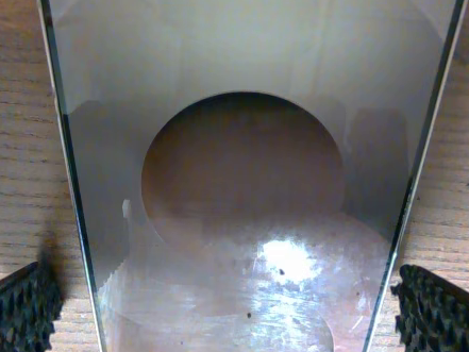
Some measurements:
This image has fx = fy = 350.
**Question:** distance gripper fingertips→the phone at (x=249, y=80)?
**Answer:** ~0.055 m

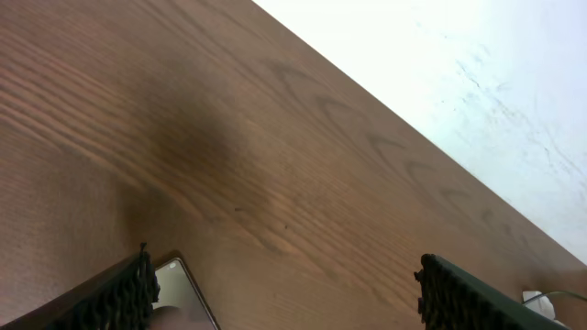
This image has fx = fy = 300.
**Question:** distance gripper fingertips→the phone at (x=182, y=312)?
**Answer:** ~0.210 m

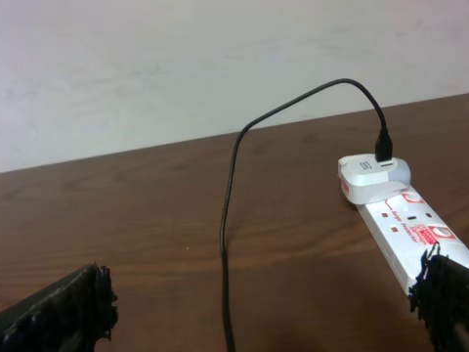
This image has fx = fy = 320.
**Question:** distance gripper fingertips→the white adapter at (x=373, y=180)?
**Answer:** ~0.265 m

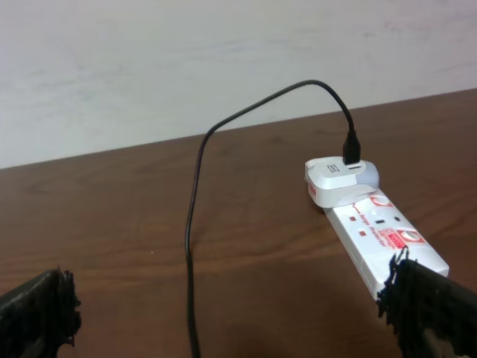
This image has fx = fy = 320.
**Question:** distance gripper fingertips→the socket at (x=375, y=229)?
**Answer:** ~0.253 m

